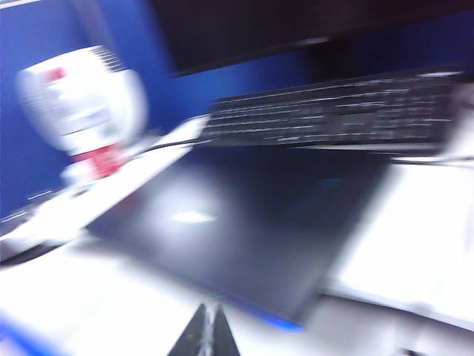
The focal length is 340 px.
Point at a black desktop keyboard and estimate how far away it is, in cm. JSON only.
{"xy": [395, 111], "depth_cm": 45.1}
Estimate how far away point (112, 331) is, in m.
0.37
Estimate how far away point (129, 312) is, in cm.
38.5
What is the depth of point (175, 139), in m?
0.75
